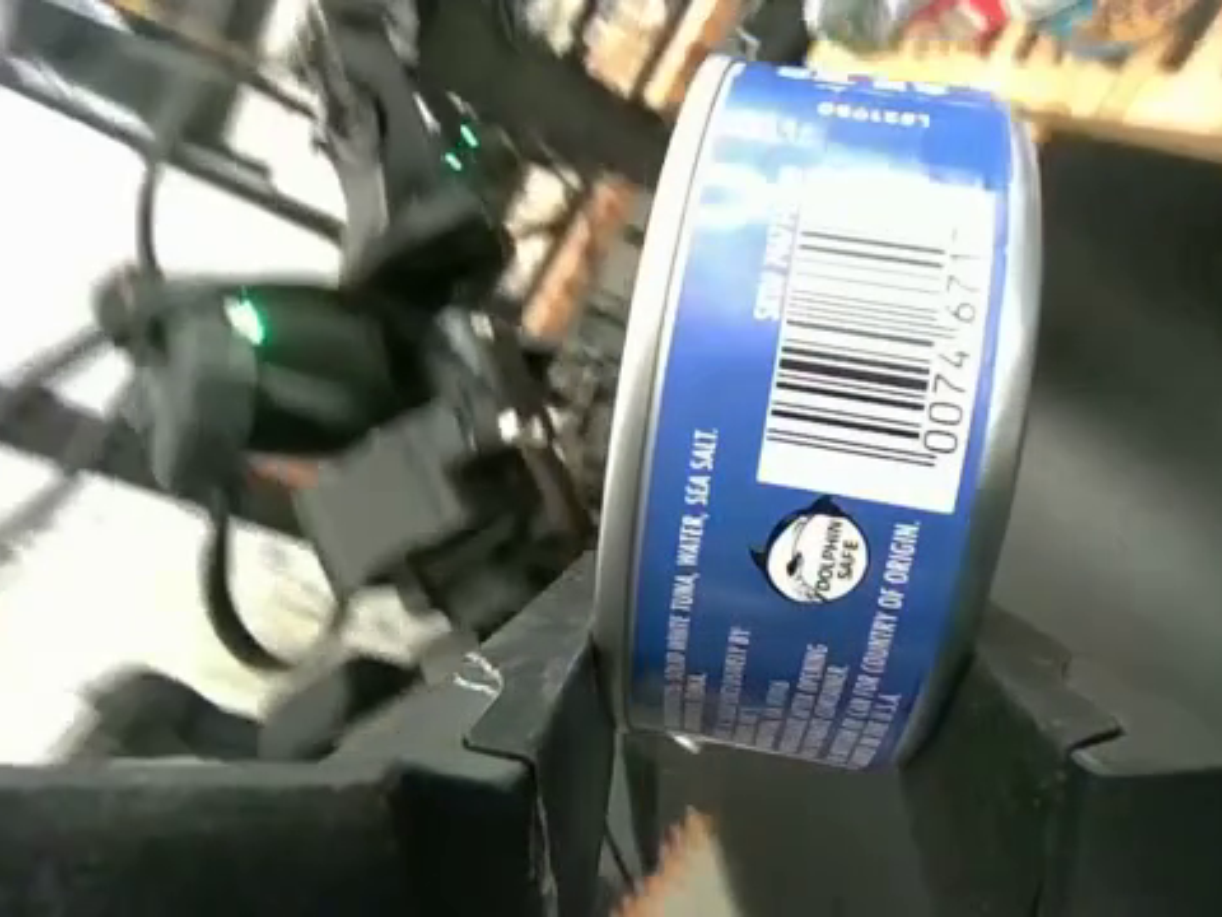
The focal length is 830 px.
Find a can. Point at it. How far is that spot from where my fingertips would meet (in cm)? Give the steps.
Where the fingertips would meet: pixel (759, 597), depth ~ 10.9 cm
Can: pixel (828, 352), depth ~ 7.4 cm
Forward = object depth - fingertip depth = 7.4 - 10.9 = -3.5 cm
Right of the fingertips ~ 0.3 cm
Down from the fingertips ~ -2.8 cm
Total distance = sqrt(forward**2 + right**2 + down**2) = sqrt((-3.5)**2 + 0.3**2 + (-2.8)**2) = 4.5 cm
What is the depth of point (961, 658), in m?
0.075
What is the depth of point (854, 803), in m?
0.496
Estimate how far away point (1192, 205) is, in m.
0.444
